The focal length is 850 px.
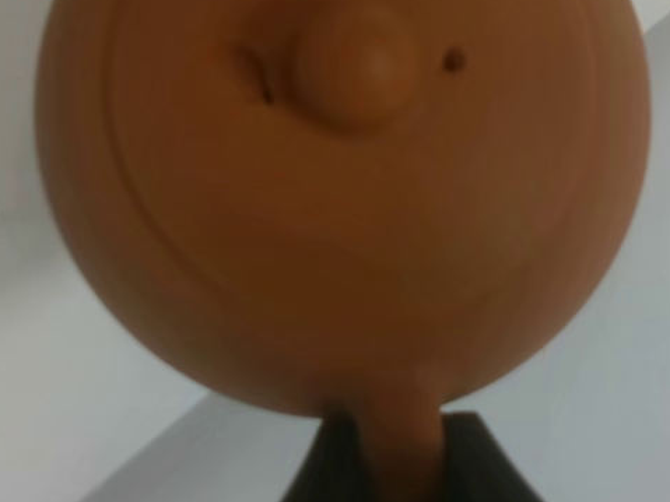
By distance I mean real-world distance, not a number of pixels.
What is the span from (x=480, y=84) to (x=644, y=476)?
0.30 meters

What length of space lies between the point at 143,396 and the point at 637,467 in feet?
0.73

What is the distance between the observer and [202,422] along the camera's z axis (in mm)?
403

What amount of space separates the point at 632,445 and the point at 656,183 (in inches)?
5.48

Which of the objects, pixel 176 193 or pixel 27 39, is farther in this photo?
pixel 27 39

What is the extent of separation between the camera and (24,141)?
19.6 centimetres

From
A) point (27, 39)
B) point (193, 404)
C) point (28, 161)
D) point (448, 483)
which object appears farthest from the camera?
point (193, 404)

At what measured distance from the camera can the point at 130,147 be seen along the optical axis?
0.12m

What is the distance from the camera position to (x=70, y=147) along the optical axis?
0.13 m

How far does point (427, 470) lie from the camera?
104mm

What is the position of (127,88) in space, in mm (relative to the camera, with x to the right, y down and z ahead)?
(-30, -24, 127)

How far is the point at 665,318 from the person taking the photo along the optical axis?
1.356 feet

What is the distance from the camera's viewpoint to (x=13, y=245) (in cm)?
21.7

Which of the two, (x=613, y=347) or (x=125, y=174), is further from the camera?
(x=613, y=347)

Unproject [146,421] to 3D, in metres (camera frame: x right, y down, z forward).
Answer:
(-0.076, 0.069, 0.351)

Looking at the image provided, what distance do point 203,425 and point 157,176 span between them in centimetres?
29.8

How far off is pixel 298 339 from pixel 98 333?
6.75 inches

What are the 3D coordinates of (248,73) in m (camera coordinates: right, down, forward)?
(-0.013, -0.027, 0.132)

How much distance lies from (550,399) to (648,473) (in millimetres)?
53

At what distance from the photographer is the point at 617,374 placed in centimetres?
40.5

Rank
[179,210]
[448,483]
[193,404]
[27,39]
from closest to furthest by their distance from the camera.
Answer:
1. [448,483]
2. [179,210]
3. [27,39]
4. [193,404]

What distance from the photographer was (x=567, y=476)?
38.8cm

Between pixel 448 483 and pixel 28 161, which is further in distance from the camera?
pixel 28 161
